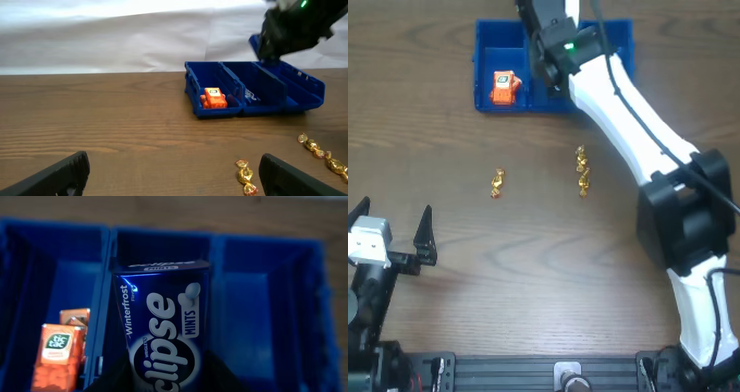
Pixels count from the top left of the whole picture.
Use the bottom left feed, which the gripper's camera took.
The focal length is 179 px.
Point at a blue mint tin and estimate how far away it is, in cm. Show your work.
Location: (163, 305)
Edges: (123, 327), (205, 325)
Apparent size = √((205 − 123)² + (327 − 325)²) = 82 px
Real size ≈ 3.2 cm
Depth = focal length × real size ÷ apparent size = 179 × 3.2 ÷ 82 = 7.0 cm
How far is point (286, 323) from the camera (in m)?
0.201
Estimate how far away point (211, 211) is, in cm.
27.6
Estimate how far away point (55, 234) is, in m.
0.176
